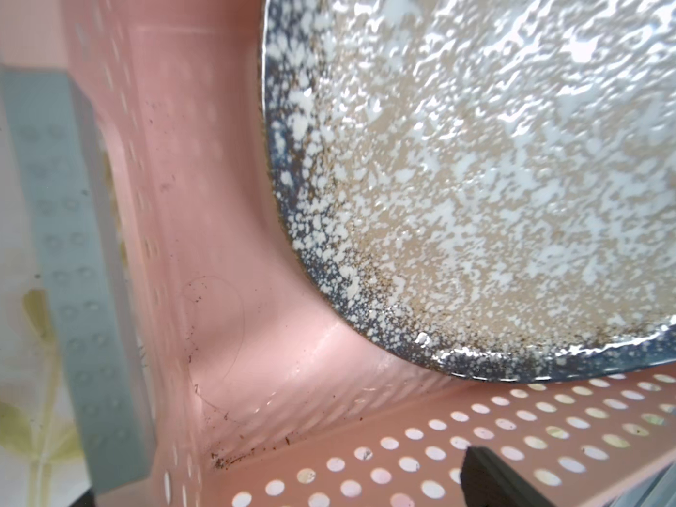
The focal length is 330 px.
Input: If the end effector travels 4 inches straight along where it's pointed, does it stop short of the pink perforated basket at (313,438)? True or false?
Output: False.
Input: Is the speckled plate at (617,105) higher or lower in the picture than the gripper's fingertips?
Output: Higher.
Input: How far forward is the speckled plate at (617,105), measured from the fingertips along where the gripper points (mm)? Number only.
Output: 85
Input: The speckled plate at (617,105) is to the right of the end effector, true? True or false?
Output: True.
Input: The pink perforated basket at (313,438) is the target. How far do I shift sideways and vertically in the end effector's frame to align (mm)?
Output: 2 right, 55 down
